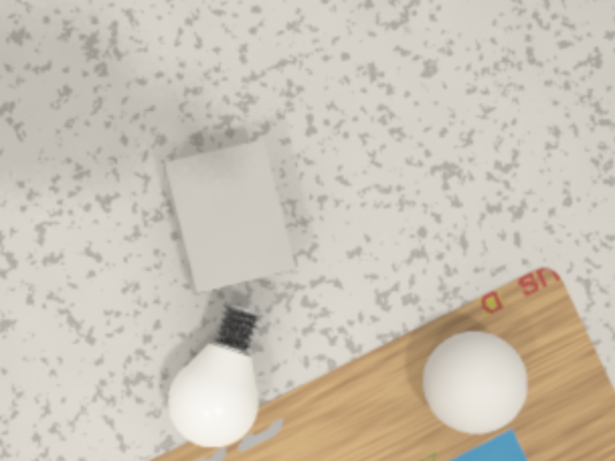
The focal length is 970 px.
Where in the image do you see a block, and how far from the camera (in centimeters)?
(229, 217), 36.6 centimeters

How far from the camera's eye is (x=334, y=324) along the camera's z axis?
39.6 centimetres

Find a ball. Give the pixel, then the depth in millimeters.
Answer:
(474, 383), 362 millimeters

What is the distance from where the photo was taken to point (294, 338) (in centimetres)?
39.3

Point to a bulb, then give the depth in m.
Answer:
[219, 385], 0.353 m

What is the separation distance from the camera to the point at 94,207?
0.385m

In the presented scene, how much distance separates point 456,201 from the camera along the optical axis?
0.409 metres

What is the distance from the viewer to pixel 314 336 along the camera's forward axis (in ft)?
1.293

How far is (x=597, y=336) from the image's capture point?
414 mm
